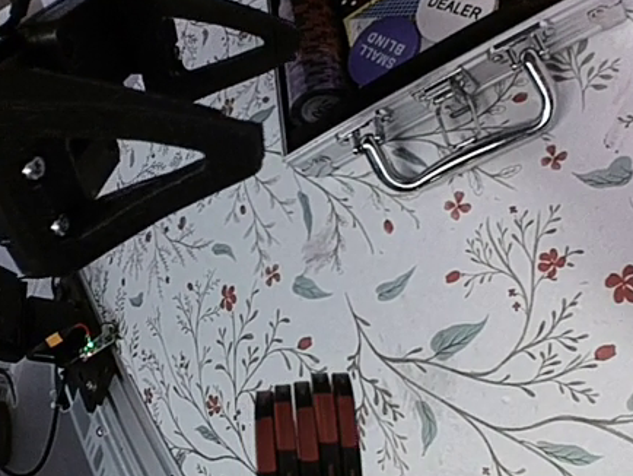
depth of the spot at pixel (238, 35): 0.425 m
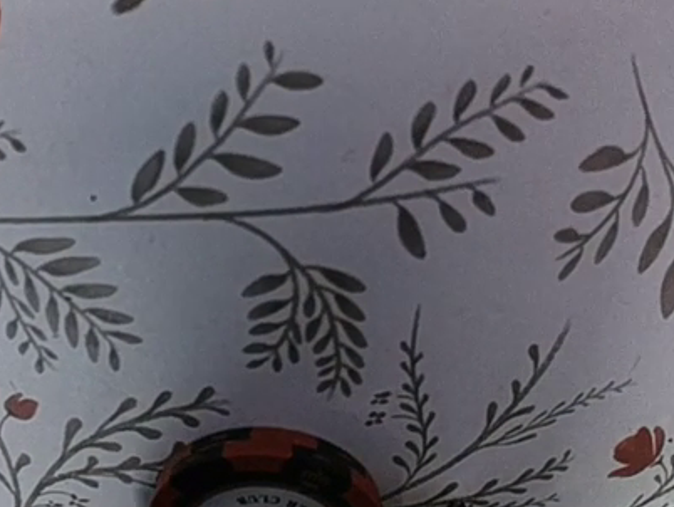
depth of the spot at pixel (51, 397): 0.083 m
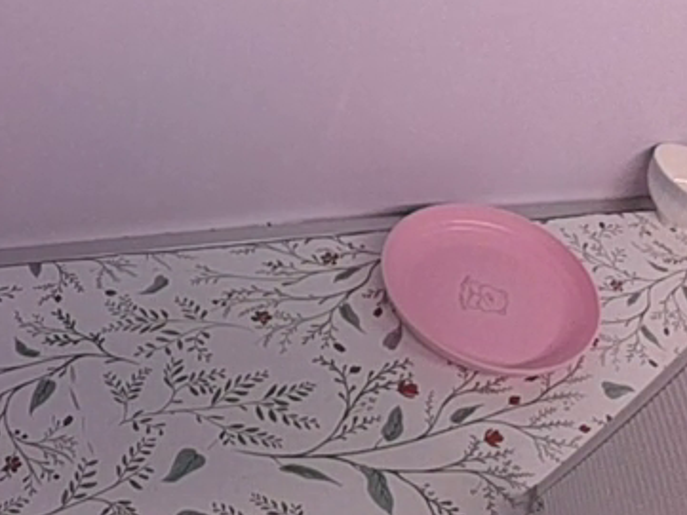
depth of the spot at pixel (19, 124): 0.461 m
